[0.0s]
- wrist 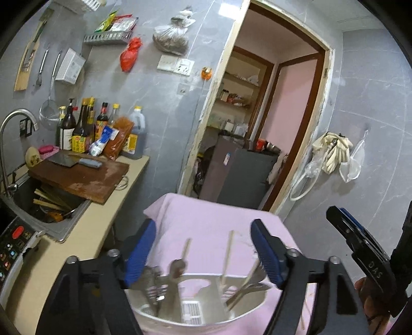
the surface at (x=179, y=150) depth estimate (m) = 0.832
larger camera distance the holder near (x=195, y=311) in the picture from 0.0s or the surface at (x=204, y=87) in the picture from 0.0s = surface at (x=204, y=87) in the picture from 0.0s
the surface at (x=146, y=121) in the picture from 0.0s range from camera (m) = 0.734
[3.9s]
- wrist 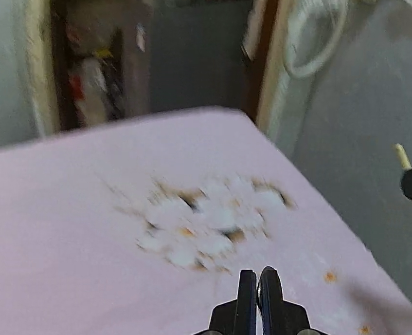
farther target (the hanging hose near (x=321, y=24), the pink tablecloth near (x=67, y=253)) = hanging hose
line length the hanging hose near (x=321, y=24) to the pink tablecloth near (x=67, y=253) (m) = 0.868
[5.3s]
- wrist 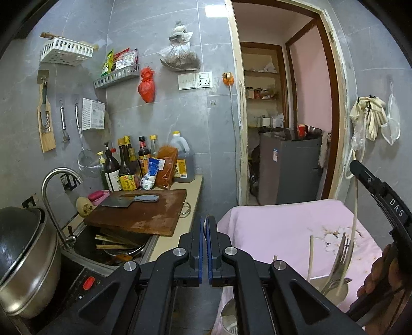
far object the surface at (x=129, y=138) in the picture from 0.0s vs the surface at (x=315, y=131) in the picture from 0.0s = surface at (x=315, y=131) in the picture from 0.0s
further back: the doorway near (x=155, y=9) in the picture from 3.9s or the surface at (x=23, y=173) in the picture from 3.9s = doorway near (x=155, y=9) in the picture from 3.9s
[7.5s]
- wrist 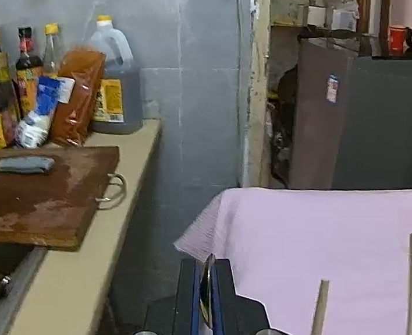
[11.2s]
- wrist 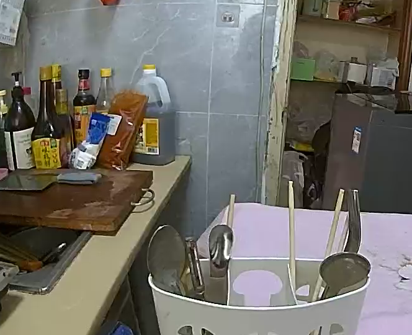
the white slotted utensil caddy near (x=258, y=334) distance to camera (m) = 0.281
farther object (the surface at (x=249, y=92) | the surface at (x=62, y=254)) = surface at (x=249, y=92)
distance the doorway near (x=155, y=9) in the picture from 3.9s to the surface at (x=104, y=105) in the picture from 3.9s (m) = 0.817
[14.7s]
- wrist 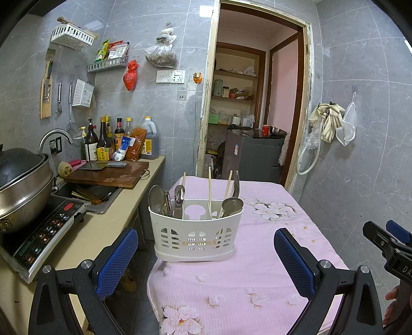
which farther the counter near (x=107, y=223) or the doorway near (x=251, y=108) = doorway
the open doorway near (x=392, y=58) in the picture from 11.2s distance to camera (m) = 2.008
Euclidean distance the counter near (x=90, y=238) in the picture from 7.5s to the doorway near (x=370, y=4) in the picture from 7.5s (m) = 2.009
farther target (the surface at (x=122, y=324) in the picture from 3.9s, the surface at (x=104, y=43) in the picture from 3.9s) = surface at (x=104, y=43) in the picture from 3.9s
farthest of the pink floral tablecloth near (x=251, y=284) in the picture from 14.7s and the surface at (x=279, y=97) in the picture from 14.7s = surface at (x=279, y=97) in the picture from 14.7s
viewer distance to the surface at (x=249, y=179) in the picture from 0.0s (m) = 1.378
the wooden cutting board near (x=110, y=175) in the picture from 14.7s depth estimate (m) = 0.619
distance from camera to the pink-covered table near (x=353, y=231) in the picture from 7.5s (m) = 0.454
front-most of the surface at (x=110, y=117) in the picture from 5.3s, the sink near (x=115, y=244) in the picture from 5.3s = sink near (x=115, y=244) in the picture from 5.3s
